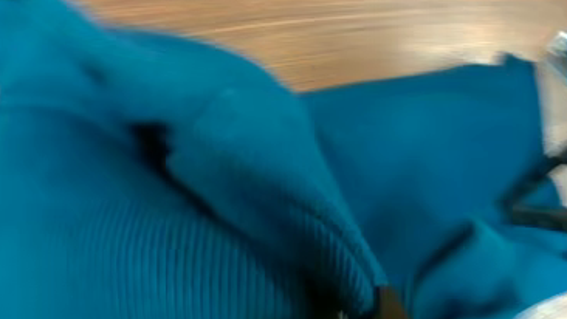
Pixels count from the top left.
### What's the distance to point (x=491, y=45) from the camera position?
0.351m.

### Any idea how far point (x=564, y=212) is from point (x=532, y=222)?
0.021m.

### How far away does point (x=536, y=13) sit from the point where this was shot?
0.376m.

